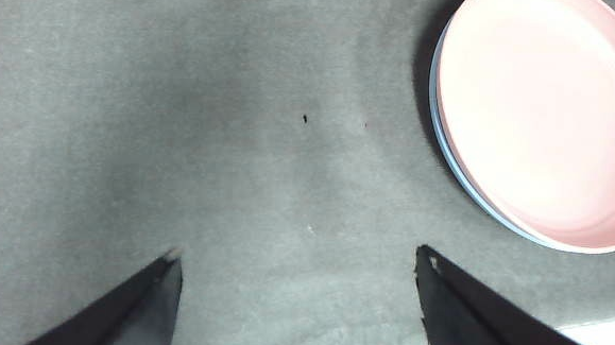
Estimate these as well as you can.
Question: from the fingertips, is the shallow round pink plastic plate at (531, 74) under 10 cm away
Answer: no

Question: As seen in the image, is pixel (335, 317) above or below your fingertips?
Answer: below

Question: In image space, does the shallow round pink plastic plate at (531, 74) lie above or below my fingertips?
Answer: above

